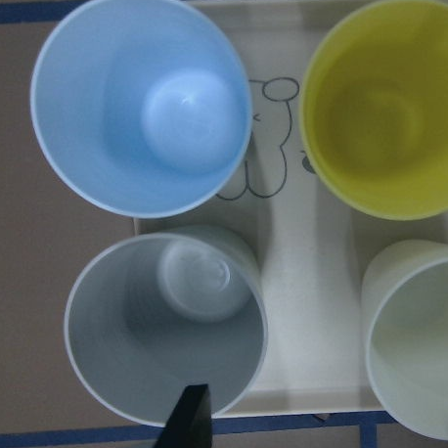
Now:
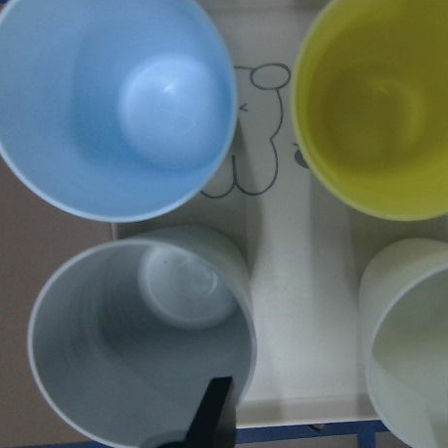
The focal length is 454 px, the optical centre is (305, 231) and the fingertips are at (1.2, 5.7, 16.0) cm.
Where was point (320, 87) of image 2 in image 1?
[326, 99]
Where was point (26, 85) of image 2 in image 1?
[67, 96]
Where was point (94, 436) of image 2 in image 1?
[123, 413]
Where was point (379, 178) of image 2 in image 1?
[379, 182]
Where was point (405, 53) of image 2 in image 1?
[403, 69]
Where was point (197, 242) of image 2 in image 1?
[211, 240]
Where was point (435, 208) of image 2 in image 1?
[428, 209]
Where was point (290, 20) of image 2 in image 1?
[299, 39]
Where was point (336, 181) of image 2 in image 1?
[340, 184]
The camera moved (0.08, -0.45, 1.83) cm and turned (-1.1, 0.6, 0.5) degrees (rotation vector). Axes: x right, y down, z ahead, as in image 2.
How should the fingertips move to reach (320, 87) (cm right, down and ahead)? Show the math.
Match in image 1: (326, 99)
Lens distortion: small
With the camera's turn undone = (326, 99) rotated by (1.1, -0.6, -0.5) degrees = (320, 89)
Disparity in y = 89 - 87 = 2 px, too small to triangulate
Estimated depth ≈ 20.4 cm
Right of the camera = (x - centre x) · depth / focal length = (320 - 305) · 20.4 / 454 = 0.7 cm
Down from the camera = (y - centre y) · depth / focal length = (87 - 231) · 20.4 / 454 = -6.5 cm
Offset = (right, down, depth) - fingertips = (0.7, -6.5, 20.4) - (1.2, 5.7, 16.0) = (-0.5, -12.2, 4.4) cm
Would closing now pinch that exact spot? no
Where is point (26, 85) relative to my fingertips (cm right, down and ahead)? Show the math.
Match in image 1: (67, 96)
Lens distortion: small
With the camera's turn undone = (67, 96) rotated by (1.1, -0.6, -0.5) degrees = (58, 88)
Disparity in x = 58 - 26 = 32 px
Pixels from centre = 58 - 305 = -247 px
Depth = (focal length · move right - pixels from centre · move ahead) / disparity = (454 · 0.08 - (-247) · 1.83) / 32 = (36.32 - (-452.01)) / 32 = 488.33 / 32 = 15.3 cm
Right of the camera = (x - centre x) · depth / focal length = (26 - 305) · 15.3 / 454 = -9.4 cm
Down from the camera = (y - centre y) · depth / focal length = (85 - 231) · 15.3 / 454 = -4.9 cm
Offset = (right, down, depth) - fingertips = (-9.4, -4.9, 15.3) - (1.2, 5.7, 16.0) = (-10.6, -10.6, -0.7) cm
Would closing now pinch that exact spot? no
